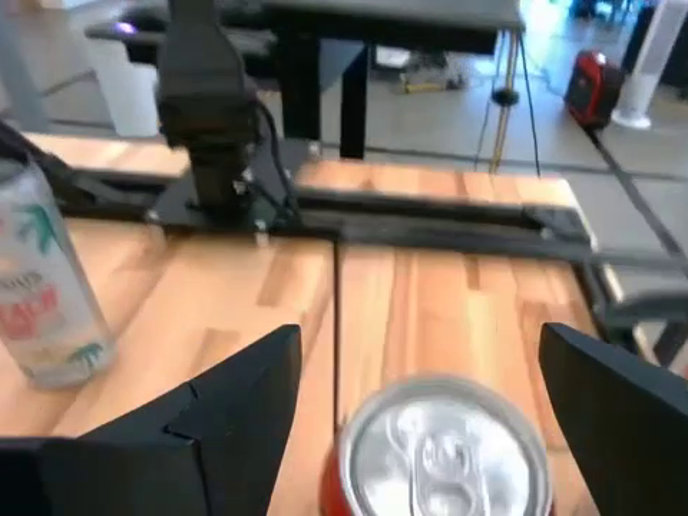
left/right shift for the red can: 0.4 centimetres right.
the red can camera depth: 12.0 centimetres.
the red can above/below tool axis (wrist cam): 3.3 centimetres down.
